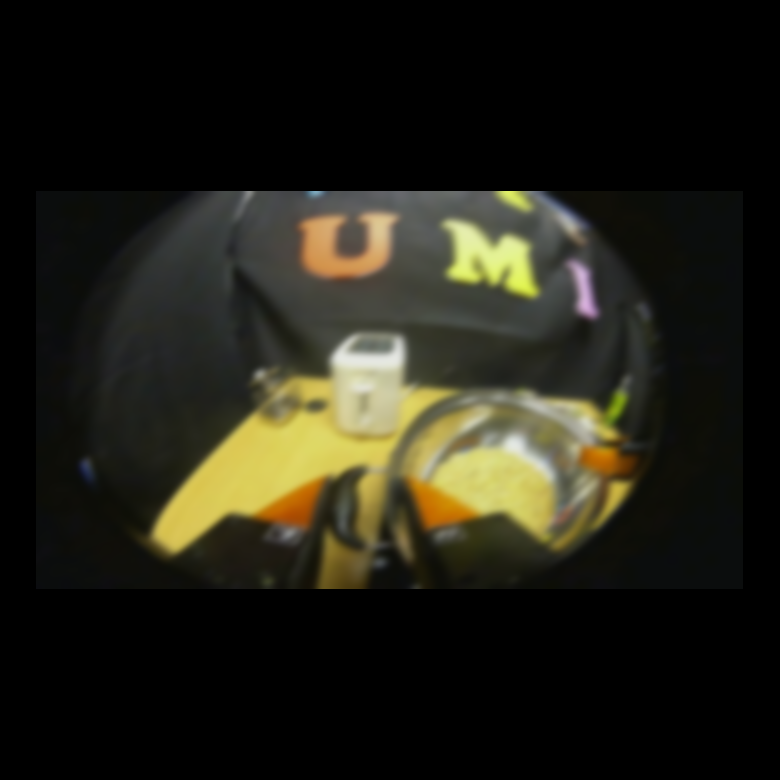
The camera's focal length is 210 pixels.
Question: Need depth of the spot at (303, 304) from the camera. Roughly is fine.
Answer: Roughly 51 centimetres

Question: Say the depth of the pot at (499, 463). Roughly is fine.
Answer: Roughly 22 centimetres

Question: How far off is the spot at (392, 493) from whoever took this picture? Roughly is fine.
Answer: Roughly 12 centimetres

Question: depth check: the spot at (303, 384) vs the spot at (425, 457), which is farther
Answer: The spot at (303, 384)

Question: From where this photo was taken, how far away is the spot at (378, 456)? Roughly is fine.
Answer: Roughly 32 centimetres

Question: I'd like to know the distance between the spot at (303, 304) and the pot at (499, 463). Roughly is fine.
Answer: Roughly 64 centimetres

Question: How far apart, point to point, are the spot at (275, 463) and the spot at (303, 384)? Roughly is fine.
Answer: Roughly 32 centimetres

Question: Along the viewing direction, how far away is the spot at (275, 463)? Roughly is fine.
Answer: Roughly 26 centimetres

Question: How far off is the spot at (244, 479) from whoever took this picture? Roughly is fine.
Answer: Roughly 22 centimetres

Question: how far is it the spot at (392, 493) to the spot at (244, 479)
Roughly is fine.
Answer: Roughly 26 centimetres

